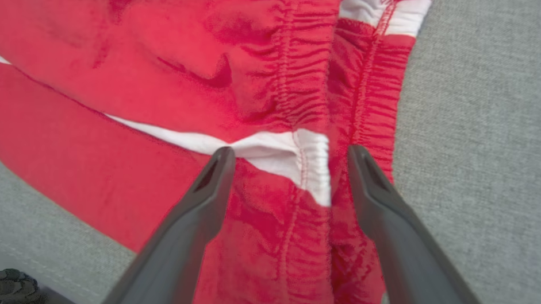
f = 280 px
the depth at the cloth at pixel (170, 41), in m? 0.135 m
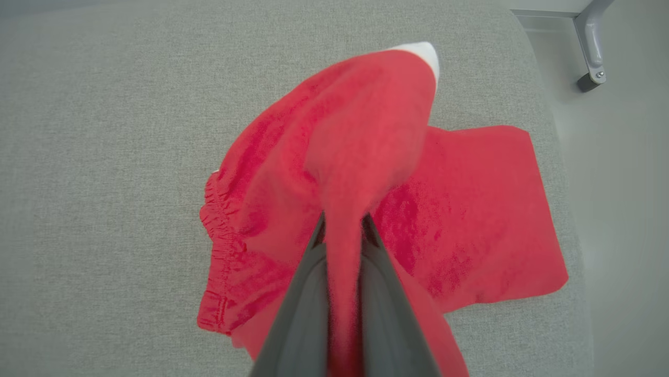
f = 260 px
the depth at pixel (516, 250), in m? 0.217 m
